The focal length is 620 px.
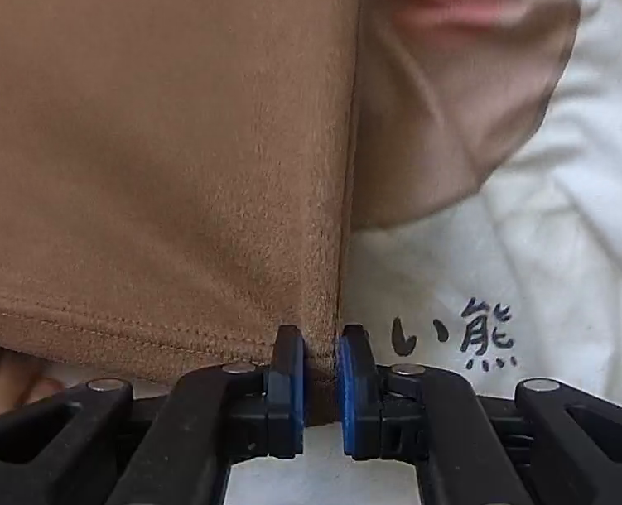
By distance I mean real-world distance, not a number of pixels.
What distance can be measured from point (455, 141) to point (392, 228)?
0.121ft

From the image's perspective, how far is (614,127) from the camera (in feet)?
0.635

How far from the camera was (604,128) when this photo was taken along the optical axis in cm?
19.5

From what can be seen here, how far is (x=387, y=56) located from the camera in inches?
8.03

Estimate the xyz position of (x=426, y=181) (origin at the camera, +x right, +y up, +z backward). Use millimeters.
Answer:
(39, 24, -206)

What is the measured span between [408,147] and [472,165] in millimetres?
23

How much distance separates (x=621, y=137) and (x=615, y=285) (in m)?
0.052

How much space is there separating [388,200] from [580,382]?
0.307ft

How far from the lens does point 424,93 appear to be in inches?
8.02

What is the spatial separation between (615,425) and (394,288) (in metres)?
0.134

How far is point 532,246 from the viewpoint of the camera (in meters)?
0.205

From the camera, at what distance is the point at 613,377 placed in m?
0.198

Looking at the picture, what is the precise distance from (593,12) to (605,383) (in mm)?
131

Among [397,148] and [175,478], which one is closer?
[175,478]

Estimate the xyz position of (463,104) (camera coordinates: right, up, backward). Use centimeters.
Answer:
(5.2, 5.0, -20.4)

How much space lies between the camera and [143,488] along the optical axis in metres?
0.064

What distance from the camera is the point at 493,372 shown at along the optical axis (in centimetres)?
20.5

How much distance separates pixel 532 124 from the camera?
20.2cm

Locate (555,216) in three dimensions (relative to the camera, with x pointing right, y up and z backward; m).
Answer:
(0.085, 0.012, -0.203)

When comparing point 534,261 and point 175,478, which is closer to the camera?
point 175,478
